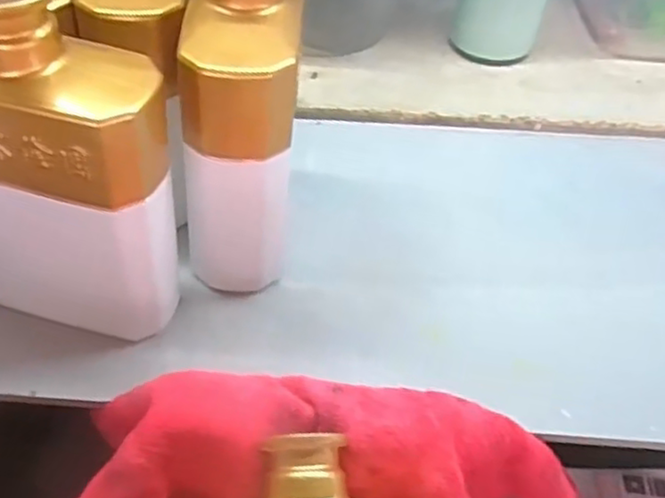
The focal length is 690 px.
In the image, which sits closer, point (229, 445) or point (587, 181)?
point (229, 445)

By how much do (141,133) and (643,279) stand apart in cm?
34.5

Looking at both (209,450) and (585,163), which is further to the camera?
(585,163)

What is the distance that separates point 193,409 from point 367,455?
0.077m

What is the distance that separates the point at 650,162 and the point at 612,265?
0.084 meters

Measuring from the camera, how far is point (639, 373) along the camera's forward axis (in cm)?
44.6

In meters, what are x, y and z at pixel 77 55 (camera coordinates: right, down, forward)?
(-0.102, -0.076, 0.271)

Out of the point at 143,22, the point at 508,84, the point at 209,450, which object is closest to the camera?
the point at 209,450

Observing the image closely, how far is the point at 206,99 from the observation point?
296 mm

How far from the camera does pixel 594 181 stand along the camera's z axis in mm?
492

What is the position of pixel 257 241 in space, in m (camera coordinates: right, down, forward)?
(-0.039, -0.003, 0.346)

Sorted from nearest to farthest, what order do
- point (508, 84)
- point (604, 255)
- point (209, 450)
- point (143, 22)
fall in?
point (209, 450)
point (143, 22)
point (604, 255)
point (508, 84)

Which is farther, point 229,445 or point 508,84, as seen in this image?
point 508,84

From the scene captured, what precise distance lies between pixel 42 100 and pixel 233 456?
0.163 metres

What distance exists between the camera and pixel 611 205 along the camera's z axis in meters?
0.487

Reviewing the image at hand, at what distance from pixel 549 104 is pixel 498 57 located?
62mm

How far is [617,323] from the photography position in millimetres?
458

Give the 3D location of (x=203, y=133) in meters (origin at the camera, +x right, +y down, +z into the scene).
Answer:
(-0.058, -0.051, 0.308)

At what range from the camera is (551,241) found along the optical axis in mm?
469

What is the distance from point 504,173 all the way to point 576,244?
0.066m

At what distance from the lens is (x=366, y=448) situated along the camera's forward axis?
0.958 ft

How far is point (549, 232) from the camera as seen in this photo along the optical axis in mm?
472

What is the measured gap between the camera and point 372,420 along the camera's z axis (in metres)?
0.297
